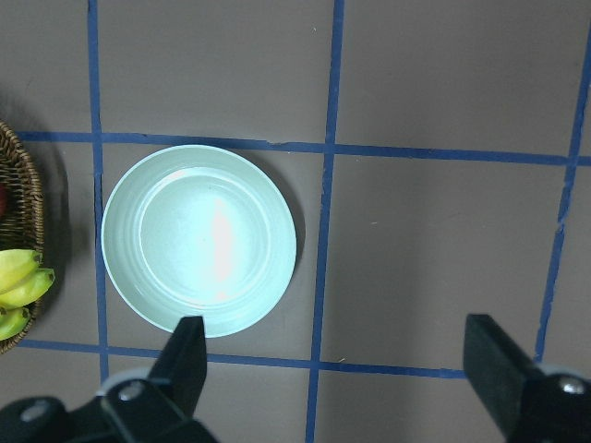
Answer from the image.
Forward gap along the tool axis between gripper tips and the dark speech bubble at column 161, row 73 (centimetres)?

no dark speech bubble in this image

State the lateral offset of the plate at column 199, row 240 with respect to the gripper tips. Answer in centimetres.

12.6 centimeters to the left

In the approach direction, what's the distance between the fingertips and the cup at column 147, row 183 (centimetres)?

not in the image

